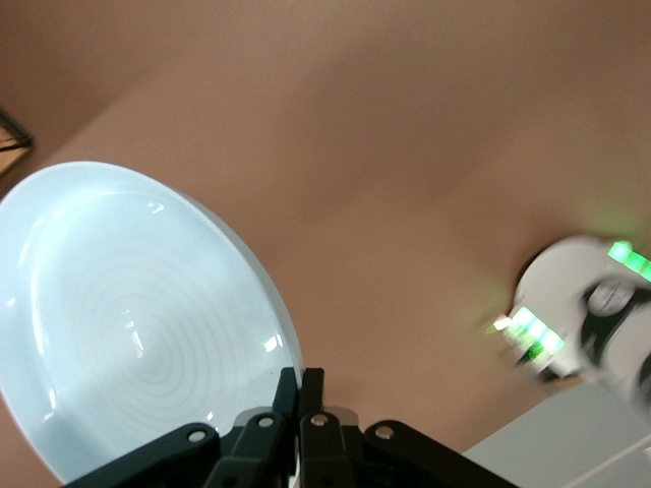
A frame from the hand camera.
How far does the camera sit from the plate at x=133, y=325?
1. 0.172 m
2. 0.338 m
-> 1. 0.172 m
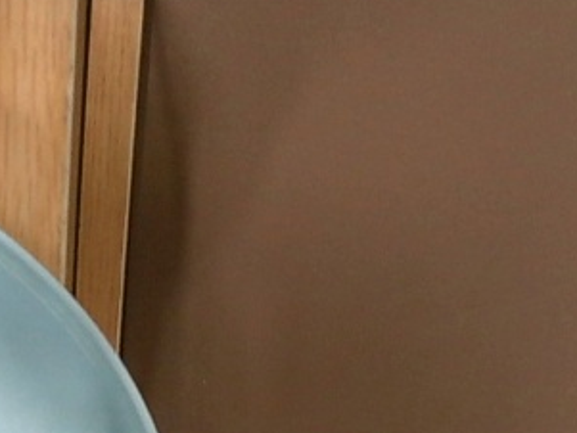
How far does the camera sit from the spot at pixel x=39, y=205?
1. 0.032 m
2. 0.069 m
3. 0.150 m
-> 3. 0.150 m
